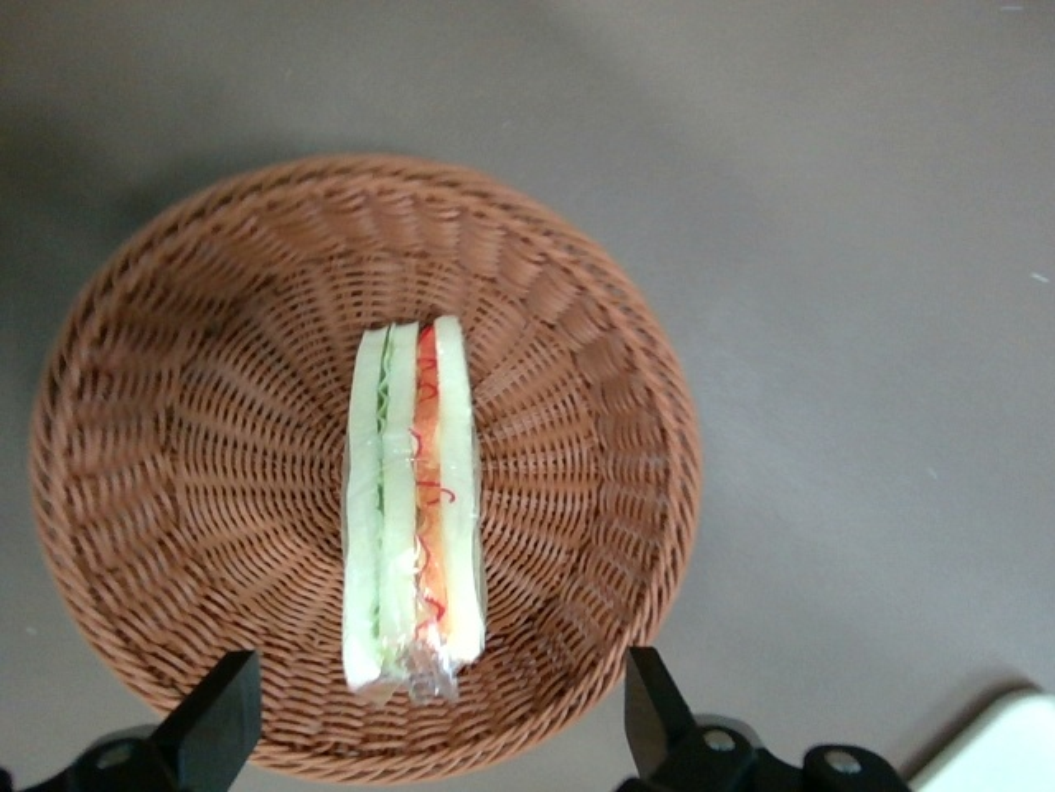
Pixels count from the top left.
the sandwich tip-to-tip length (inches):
6.2
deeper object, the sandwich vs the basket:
basket
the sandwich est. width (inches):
2.1
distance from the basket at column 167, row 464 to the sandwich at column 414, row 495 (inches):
5.8
